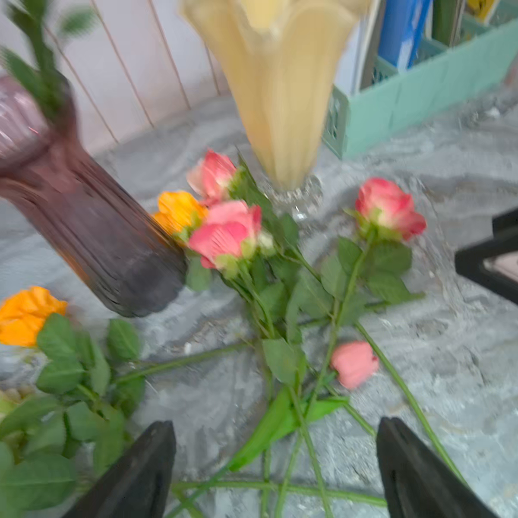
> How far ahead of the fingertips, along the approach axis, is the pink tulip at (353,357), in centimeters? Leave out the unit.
13.9
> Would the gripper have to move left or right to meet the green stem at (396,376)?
right
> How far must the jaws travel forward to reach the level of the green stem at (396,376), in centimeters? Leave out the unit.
13.9
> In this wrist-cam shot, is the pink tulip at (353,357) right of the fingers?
Yep.
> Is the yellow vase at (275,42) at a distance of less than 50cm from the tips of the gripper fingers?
Yep.
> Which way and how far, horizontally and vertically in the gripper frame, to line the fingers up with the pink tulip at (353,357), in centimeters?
7.1 right / 10.3 down
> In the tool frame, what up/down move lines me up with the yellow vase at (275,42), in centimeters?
12.3 up
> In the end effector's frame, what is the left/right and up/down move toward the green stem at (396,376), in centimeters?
11.5 right / 12.6 down
